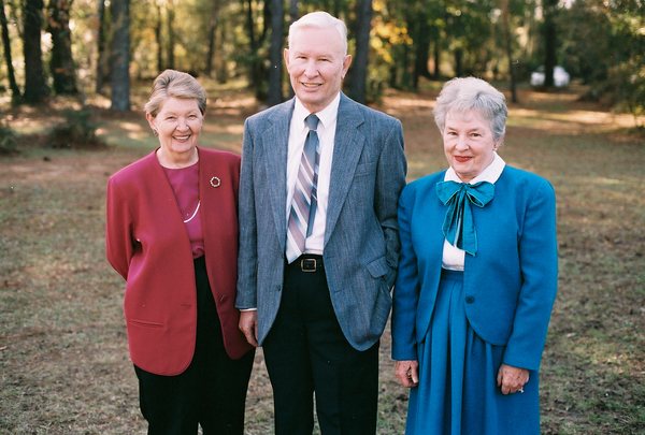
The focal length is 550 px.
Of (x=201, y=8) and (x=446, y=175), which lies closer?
(x=446, y=175)

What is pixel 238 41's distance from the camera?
115 feet

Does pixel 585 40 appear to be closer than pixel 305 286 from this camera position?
No

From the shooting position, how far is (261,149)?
2615 millimetres

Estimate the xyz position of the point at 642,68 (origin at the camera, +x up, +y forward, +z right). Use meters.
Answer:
(3.59, 13.33, 7.68)

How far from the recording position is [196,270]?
8.46 ft

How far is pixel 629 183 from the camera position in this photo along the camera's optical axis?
32.6 ft

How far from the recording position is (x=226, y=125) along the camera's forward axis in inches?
697

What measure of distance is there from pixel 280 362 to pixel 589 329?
134 inches

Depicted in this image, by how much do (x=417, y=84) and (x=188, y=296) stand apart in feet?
92.4

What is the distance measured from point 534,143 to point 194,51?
3016 cm

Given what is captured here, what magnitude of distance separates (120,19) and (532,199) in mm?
17387

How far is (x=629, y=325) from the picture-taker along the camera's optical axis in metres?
4.86

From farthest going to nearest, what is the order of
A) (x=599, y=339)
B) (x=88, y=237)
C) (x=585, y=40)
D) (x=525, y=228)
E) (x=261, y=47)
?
(x=261, y=47), (x=585, y=40), (x=88, y=237), (x=599, y=339), (x=525, y=228)

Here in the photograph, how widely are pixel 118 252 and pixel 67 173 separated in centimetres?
889

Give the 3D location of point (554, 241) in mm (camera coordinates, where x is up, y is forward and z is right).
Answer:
(-99, 2326, 971)

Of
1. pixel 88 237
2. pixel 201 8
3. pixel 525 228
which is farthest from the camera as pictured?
pixel 201 8

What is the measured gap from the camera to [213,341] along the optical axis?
2650mm

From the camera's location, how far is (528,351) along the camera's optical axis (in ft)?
7.48

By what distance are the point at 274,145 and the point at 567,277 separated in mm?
4507

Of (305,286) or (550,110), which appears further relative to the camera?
(550,110)

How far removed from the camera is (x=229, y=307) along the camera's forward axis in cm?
265

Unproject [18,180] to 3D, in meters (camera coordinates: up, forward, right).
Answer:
(0.64, 9.66, -5.28)
